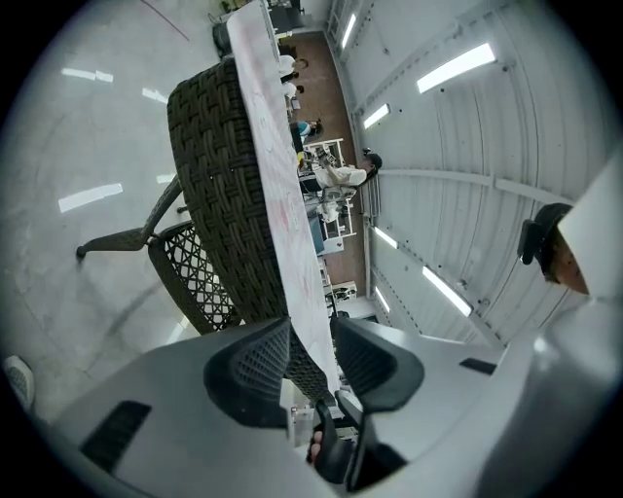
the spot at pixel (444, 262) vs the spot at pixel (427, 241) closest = The spot at pixel (444, 262)
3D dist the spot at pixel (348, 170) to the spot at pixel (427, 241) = 7.9ft
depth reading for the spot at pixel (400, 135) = 7.7ft
